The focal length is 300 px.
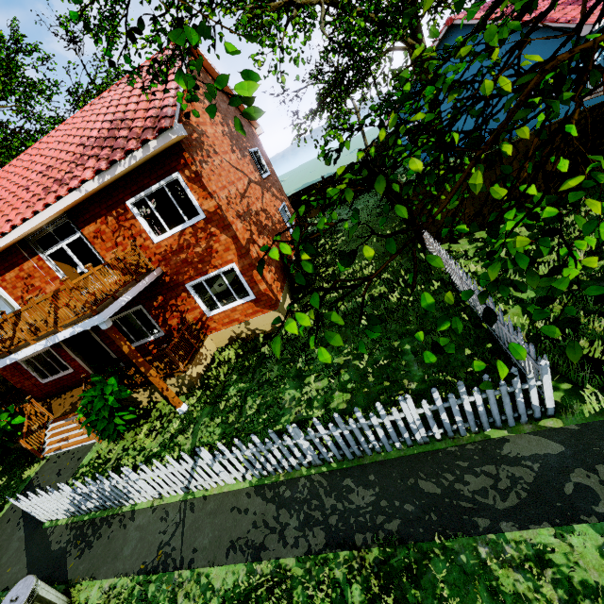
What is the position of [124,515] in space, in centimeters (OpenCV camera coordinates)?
(-410, 493, 696)

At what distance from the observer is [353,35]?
7047 mm

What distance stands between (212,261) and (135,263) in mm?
2311

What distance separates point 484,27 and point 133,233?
32.2 feet

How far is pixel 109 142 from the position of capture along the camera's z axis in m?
8.62

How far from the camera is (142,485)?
263 inches

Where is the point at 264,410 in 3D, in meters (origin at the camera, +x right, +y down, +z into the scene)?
(-0.95, 2.75, 7.68)

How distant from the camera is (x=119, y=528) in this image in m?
6.70

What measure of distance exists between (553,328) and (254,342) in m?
9.52

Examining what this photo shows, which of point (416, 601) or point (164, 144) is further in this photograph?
point (164, 144)

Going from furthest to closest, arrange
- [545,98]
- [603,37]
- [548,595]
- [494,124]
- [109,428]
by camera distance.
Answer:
[494,124] → [109,428] → [548,595] → [545,98] → [603,37]

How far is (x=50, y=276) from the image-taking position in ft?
34.8

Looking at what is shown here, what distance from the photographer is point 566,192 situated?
9.45m

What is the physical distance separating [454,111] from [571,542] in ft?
16.2

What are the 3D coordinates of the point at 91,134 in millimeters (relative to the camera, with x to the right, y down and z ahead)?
(-6750, -5361, 9664)

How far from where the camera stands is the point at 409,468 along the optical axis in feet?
16.4

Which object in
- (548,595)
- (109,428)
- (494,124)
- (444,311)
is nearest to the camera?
(548,595)

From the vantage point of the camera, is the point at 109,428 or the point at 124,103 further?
the point at 124,103

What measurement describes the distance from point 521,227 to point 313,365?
307 inches

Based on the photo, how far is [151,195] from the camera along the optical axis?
9062 mm

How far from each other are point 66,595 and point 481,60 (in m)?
10.2

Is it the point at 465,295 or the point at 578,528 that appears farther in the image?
the point at 578,528

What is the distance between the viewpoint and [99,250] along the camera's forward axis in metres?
9.94
